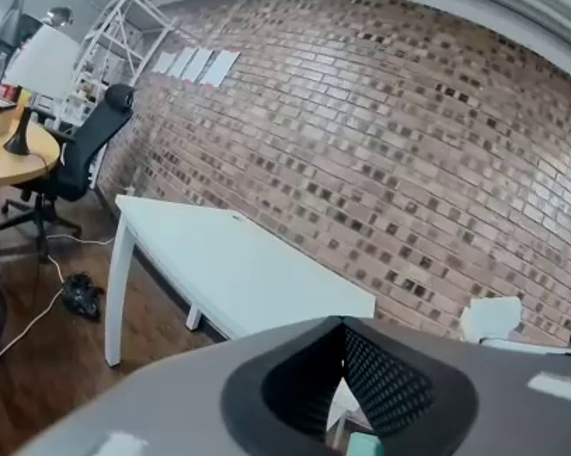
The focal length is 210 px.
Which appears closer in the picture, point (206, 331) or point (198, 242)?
point (198, 242)

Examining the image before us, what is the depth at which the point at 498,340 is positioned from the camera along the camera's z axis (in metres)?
0.12

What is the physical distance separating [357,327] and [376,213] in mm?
832

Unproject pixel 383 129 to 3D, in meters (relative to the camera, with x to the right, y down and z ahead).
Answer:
(0.431, -0.451, 0.824)

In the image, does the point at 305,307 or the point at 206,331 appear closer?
the point at 305,307

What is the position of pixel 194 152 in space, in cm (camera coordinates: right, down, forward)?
(-59.7, -47.0, 130.9)

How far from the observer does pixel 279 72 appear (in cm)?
106.7

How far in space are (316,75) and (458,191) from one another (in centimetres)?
93.8

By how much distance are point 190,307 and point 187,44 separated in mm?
2129

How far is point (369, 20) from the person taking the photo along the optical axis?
843 millimetres

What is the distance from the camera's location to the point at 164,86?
154.9 cm

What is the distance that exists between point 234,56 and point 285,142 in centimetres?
85.1

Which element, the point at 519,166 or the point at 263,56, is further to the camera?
the point at 263,56

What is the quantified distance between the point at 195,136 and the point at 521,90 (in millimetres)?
1917

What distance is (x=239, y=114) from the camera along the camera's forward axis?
116.9cm

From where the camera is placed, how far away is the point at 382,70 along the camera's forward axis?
0.82 metres

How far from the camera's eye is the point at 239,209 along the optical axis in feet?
3.73

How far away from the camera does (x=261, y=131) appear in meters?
1.10

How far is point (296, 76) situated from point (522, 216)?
135.1 cm

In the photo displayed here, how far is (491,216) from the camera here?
0.62 m

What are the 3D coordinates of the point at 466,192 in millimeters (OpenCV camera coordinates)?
(750, -141, 669)
